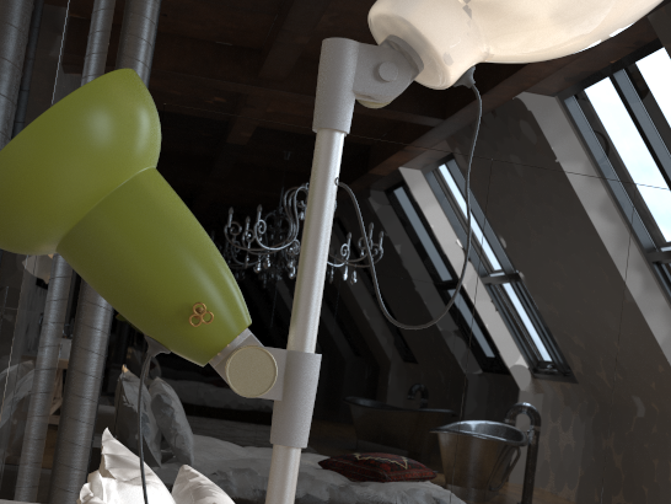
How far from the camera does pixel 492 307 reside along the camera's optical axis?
4638 mm

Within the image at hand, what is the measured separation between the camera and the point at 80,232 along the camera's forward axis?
82 centimetres

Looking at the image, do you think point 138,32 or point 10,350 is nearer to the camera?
point 10,350

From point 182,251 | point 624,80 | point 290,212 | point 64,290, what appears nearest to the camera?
point 182,251

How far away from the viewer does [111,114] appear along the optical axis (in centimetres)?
80

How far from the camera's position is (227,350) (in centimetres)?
85

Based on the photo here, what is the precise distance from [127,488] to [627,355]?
3059 mm

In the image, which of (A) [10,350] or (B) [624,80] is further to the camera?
(B) [624,80]

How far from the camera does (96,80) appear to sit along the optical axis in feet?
2.63

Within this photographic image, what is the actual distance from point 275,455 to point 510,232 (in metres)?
3.91

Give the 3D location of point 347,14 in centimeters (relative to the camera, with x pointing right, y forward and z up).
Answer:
(5, 461, 101)

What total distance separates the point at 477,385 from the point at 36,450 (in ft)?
6.89

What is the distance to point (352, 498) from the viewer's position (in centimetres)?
447

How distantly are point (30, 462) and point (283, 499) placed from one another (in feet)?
7.39

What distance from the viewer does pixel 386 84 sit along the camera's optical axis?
2.91 feet

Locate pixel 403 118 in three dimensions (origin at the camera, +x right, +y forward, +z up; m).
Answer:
(0.29, 4.62, 0.57)

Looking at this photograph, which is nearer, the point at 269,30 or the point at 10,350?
the point at 10,350

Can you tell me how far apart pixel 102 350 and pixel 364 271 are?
1130 millimetres

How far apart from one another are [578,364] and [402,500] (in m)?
0.96

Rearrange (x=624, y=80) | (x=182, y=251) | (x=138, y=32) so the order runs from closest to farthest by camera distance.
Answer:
(x=182, y=251), (x=138, y=32), (x=624, y=80)

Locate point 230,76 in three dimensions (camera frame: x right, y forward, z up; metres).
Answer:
(-0.44, 4.50, 0.73)

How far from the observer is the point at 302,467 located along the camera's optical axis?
4.45 metres

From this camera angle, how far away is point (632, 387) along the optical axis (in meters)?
4.73
